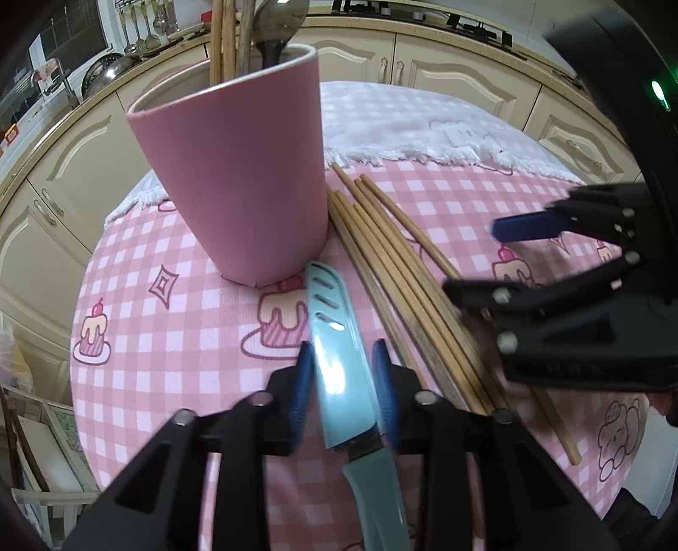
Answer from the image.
The estimated depth of the white fringed cloth seen at x=444, y=136 from the camera is 0.216 m.
The estimated depth of the pink cup seen at x=237, y=170 from the camera is 0.078 m.
The estimated depth of the light blue knife seen at x=340, y=355 from the camera is 0.116 m.
The estimated depth of the spot at pixel x=264, y=259 from the camera is 0.125 m.
The estimated depth of the spot at pixel x=341, y=382 from the camera is 0.108 m.
